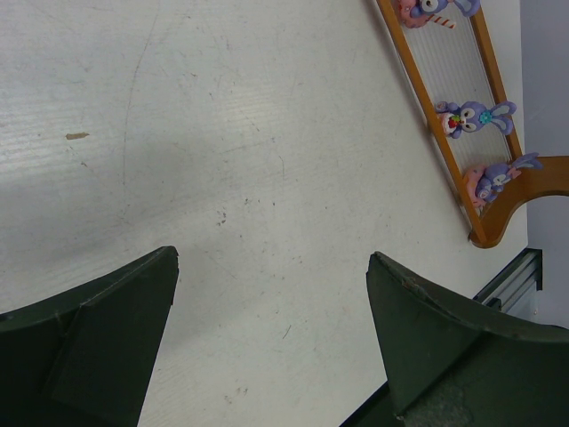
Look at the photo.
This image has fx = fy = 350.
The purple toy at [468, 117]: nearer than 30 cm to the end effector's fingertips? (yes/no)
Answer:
No
